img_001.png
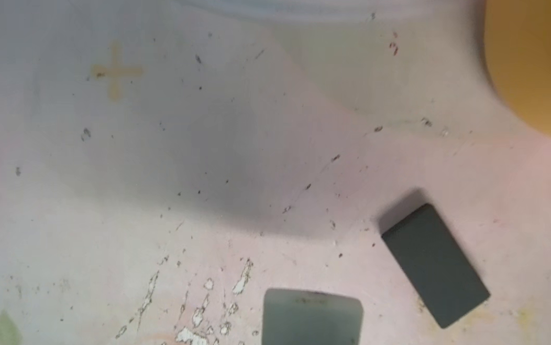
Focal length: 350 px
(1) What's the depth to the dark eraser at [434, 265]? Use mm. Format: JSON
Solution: {"result_mm": 146}
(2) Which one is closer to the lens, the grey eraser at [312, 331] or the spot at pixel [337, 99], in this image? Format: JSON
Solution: {"result": "grey eraser at [312, 331]"}
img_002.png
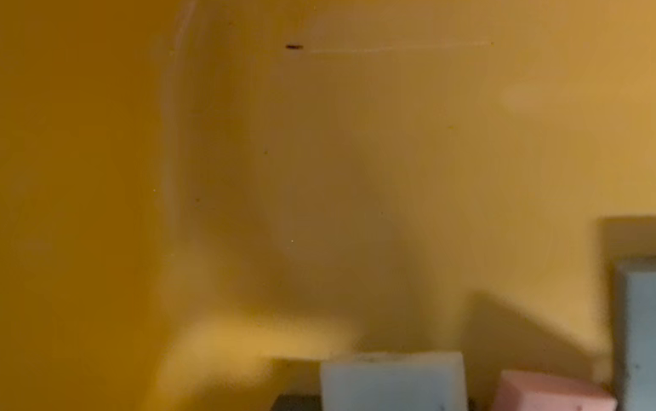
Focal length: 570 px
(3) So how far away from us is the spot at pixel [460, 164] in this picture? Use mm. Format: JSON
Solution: {"result_mm": 117}
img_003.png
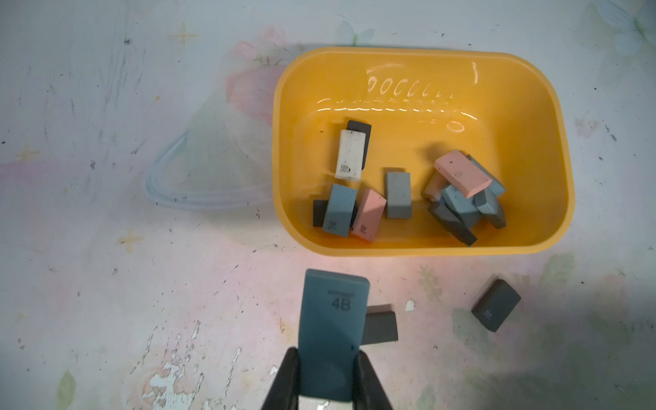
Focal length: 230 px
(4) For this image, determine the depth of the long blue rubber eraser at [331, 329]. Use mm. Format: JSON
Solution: {"result_mm": 81}
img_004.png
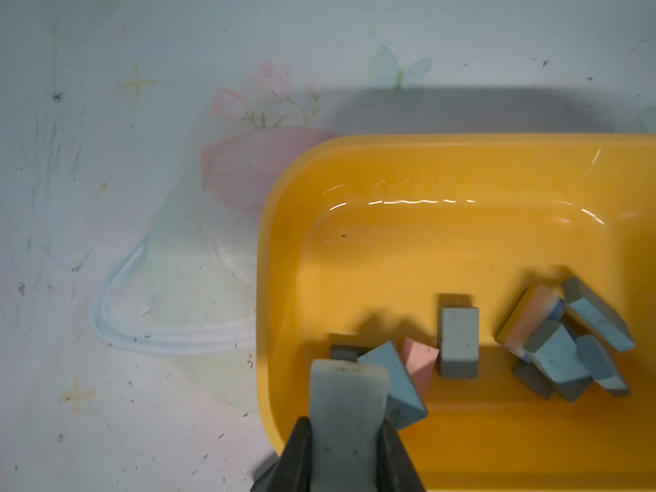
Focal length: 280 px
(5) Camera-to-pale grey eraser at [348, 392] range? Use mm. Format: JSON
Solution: {"result_mm": 82}
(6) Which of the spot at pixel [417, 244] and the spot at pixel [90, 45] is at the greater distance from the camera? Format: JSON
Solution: {"result": "spot at pixel [90, 45]"}
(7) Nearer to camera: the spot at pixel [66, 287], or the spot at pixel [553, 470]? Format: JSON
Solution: {"result": "spot at pixel [553, 470]"}
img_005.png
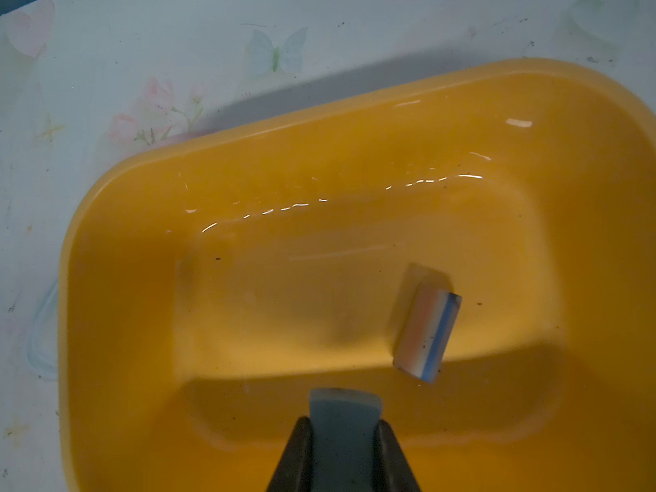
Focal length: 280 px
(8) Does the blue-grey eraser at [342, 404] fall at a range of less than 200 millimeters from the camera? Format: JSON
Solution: {"result": true}
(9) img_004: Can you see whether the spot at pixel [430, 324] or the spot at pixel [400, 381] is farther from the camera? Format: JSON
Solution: {"result": "spot at pixel [430, 324]"}
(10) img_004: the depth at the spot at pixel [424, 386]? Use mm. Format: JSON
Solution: {"result_mm": 175}
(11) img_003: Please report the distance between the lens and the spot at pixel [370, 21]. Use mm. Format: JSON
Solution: {"result_mm": 281}
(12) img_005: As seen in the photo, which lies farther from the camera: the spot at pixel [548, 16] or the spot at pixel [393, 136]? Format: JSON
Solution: {"result": "spot at pixel [548, 16]"}
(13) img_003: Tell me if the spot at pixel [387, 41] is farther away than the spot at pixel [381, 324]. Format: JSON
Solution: {"result": true}
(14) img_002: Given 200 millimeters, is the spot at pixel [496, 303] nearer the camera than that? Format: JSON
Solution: {"result": true}
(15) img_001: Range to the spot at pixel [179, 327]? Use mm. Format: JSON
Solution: {"result_mm": 170}
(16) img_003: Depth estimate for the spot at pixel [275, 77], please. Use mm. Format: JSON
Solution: {"result_mm": 260}
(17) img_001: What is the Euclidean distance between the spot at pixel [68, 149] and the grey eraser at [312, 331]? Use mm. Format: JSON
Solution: {"result_mm": 142}
